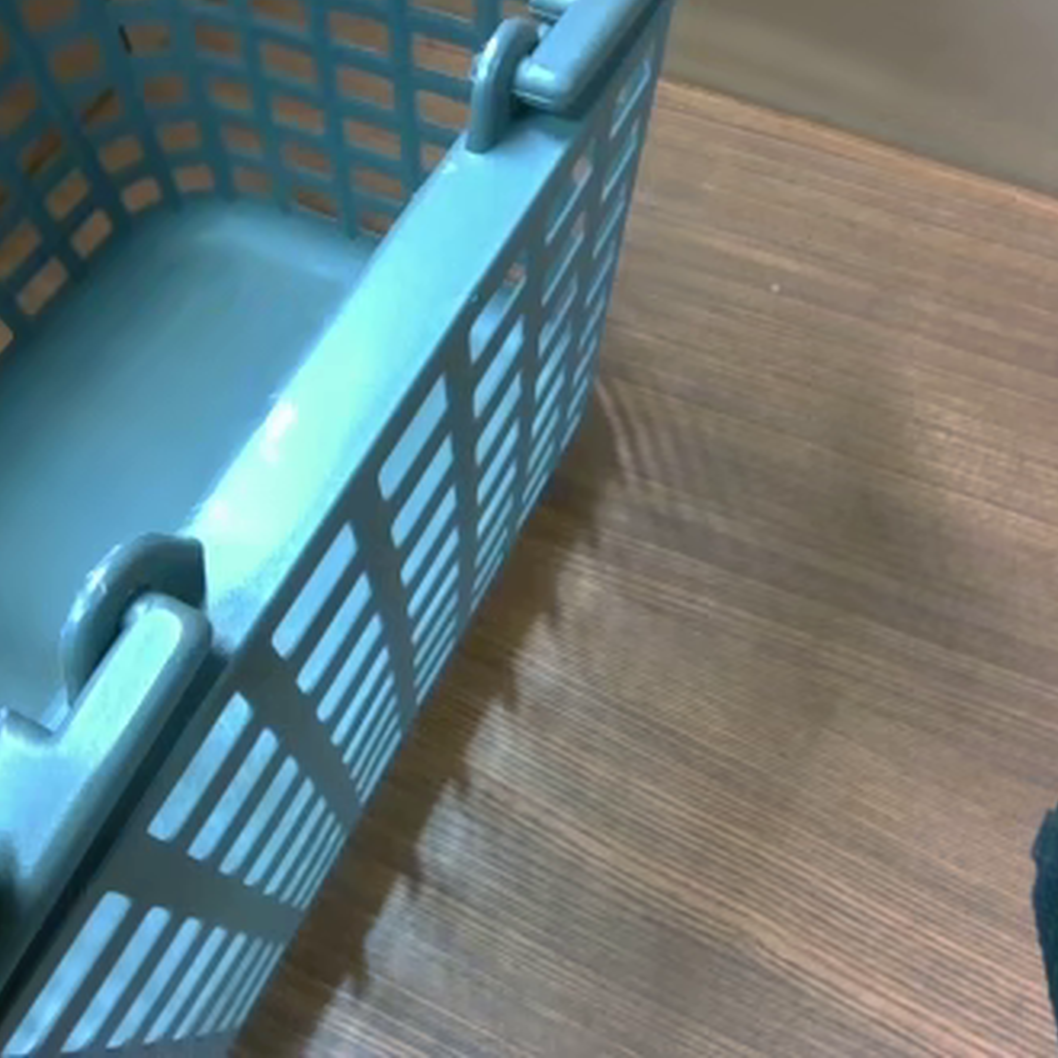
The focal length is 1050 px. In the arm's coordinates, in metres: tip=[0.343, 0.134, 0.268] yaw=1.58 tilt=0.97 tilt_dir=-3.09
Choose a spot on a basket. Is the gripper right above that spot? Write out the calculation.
Basket: pixel (165, 165)
Spot straight below the gripper: (557, 1004)
Offset right in the image: about -0.173 m
Offset up in the image: about 0.339 m
Image right, in the arm's axes = (cos(yaw), sin(yaw)) = (cos(1.58), sin(1.58)) = (-0.009, 1.000)
Image up, in the arm's axes = (-sin(yaw), cos(yaw)) = (-1.000, -0.009)
Move = offset right * image right + offset up * image up = -0.173 * (-0.009, 1.000) + 0.339 * (-1.000, -0.009) = (-0.337, -0.176) m
Target = tip + move = (0.343, 0.134) + (-0.337, -0.176) = (0.006, -0.042) m
Length of the move = sqrt((-0.337)^2 + (-0.176)^2) = 0.380 m
Lined up (within 0.02 m)? 0.380 >= 0.02, so no
